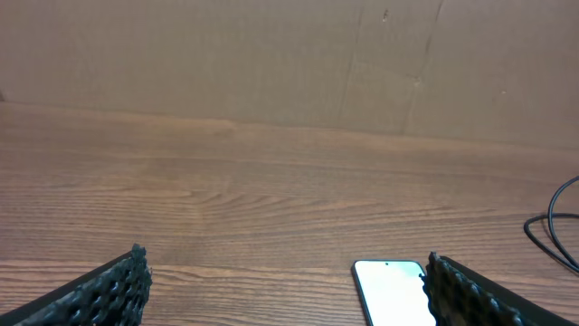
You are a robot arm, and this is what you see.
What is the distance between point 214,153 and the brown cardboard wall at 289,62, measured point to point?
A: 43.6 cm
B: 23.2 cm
B: 23.2 cm
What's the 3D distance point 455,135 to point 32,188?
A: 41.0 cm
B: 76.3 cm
B: 76.3 cm
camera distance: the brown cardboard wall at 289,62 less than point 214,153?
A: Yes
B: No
B: No
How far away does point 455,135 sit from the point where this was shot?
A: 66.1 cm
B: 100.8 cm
A: 66.1 cm
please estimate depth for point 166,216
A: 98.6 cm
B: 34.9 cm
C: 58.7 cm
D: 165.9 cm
B: 34.9 cm
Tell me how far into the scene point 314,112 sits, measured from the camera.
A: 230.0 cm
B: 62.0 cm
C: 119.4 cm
B: 62.0 cm
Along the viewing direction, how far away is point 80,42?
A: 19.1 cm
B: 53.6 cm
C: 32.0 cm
B: 53.6 cm
